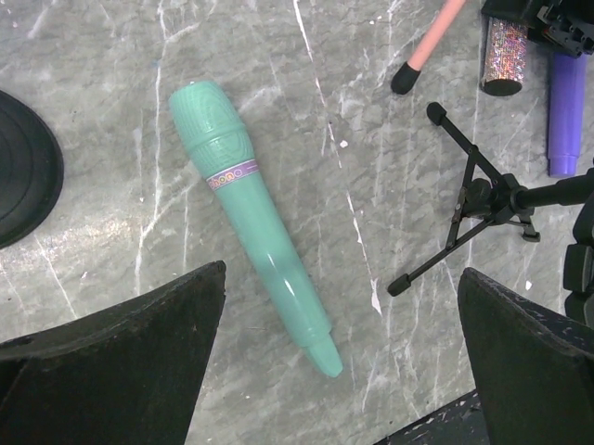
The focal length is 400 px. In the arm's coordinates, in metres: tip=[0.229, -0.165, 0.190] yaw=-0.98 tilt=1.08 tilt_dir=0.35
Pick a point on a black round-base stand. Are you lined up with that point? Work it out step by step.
Black round-base stand: at (12, 150)
Going straight down, the gripper lands at: (260, 274)
Gap right in the image ≈ -0.153 m
Gap up in the image ≈ 0.073 m
Image right, in the arm's axes = (cos(yaw), sin(yaw)) = (cos(-0.98), sin(-0.98)) = (0.557, -0.830)
Image up, in the arm's axes = (-sin(yaw), cos(yaw)) = (0.830, 0.557)
Move = gap right × image right + gap up × image up = -0.153 × (0.557, -0.830) + 0.073 × (0.830, 0.557) = (-0.025, 0.168) m
Target = tip + move = (0.229, -0.165) + (-0.025, 0.168) = (0.204, 0.003) m
Distance to move = √((-0.025)² + 0.168²) = 0.170 m
Lined up (within 0.02 m)? 0.170 ≥ 0.02, so no
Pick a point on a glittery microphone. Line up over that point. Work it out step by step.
Glittery microphone: at (504, 53)
Going straight down, the gripper lands at: (260, 274)
Gap right in the image ≈ 0.226 m
Gap up in the image ≈ 0.223 m
Image right, in the arm's axes = (cos(yaw), sin(yaw)) = (cos(-0.98), sin(-0.98)) = (0.557, -0.830)
Image up, in the arm's axes = (-sin(yaw), cos(yaw)) = (0.830, 0.557)
Move = gap right × image right + gap up × image up = 0.226 × (0.557, -0.830) + 0.223 × (0.830, 0.557) = (0.311, -0.063) m
Target = tip + move = (0.229, -0.165) + (0.311, -0.063) = (0.540, -0.228) m
Distance to move = √(0.311² + (-0.063)²) = 0.317 m
Already lined up (within 0.02 m)? 0.317 ≥ 0.02, so no
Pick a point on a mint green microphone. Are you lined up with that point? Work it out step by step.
Mint green microphone: at (209, 124)
Going straight down, the gripper lands at: (260, 274)
Gap right in the image ≈ -0.043 m
Gap up in the image ≈ 0.097 m
Image right, in the arm's axes = (cos(yaw), sin(yaw)) = (cos(-0.98), sin(-0.98)) = (0.557, -0.830)
Image up, in the arm's axes = (-sin(yaw), cos(yaw)) = (0.830, 0.557)
Move = gap right × image right + gap up × image up = -0.043 × (0.557, -0.830) + 0.097 × (0.830, 0.557) = (0.057, 0.090) m
Target = tip + move = (0.229, -0.165) + (0.057, 0.090) = (0.286, -0.075) m
Distance to move = √(0.057² + 0.090²) = 0.107 m
Lined up (within 0.02 m)? 0.107 ≥ 0.02, so no
